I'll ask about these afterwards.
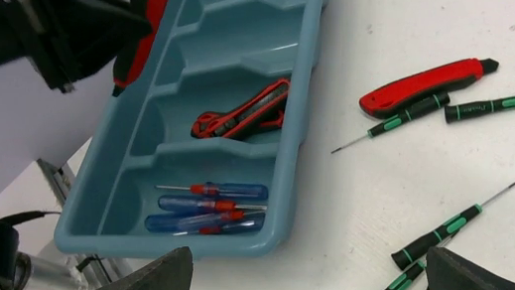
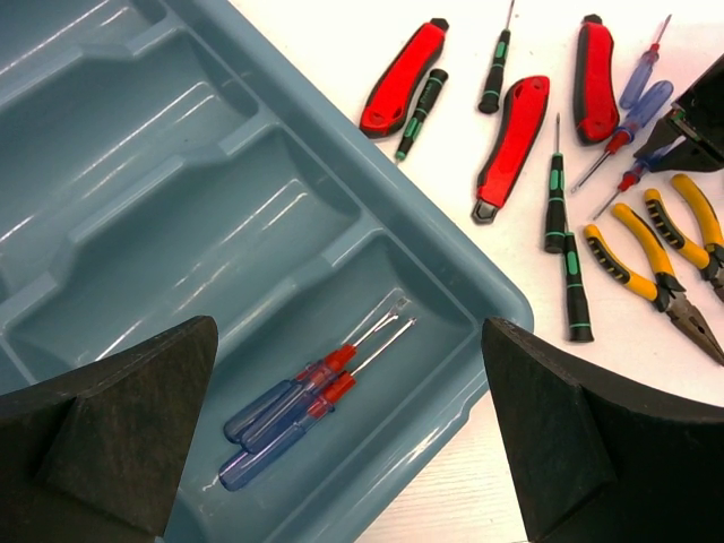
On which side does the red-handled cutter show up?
right
